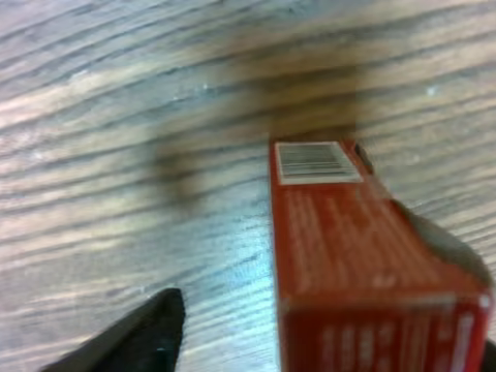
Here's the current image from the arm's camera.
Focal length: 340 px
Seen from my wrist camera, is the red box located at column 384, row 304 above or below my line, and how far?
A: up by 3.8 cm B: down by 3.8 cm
A
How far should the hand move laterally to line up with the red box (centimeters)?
right by 1.4 cm
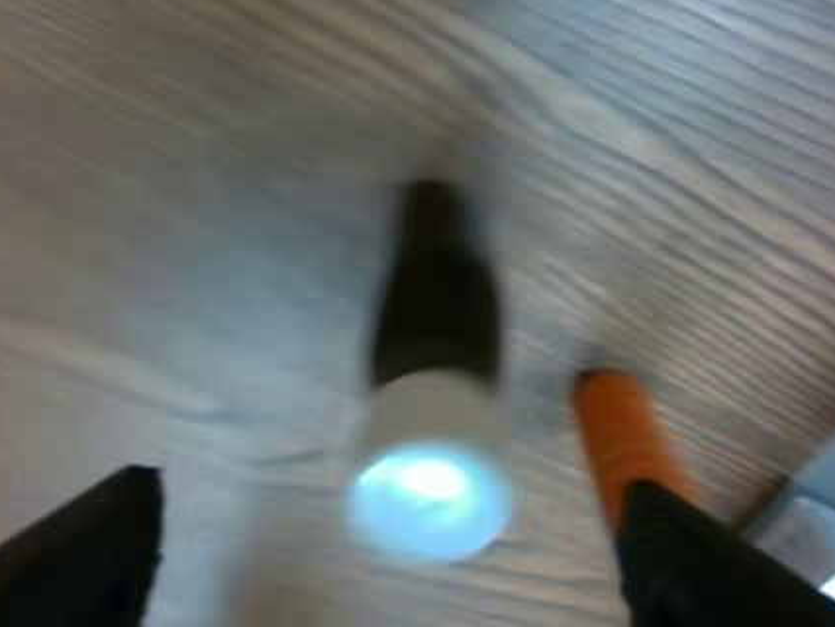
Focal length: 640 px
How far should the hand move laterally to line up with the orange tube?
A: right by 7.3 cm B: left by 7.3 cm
A
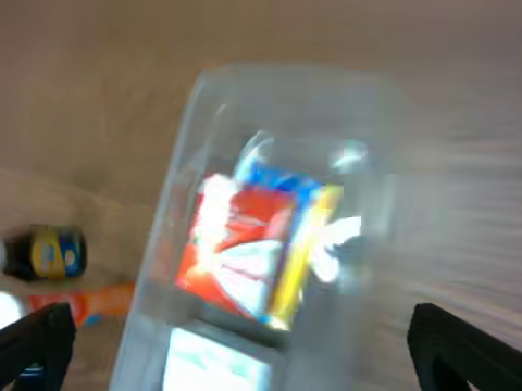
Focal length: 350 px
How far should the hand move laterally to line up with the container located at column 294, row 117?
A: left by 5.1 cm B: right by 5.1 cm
B
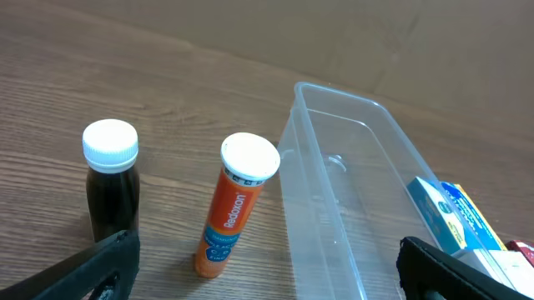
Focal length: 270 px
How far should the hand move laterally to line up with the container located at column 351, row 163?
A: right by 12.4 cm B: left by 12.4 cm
A
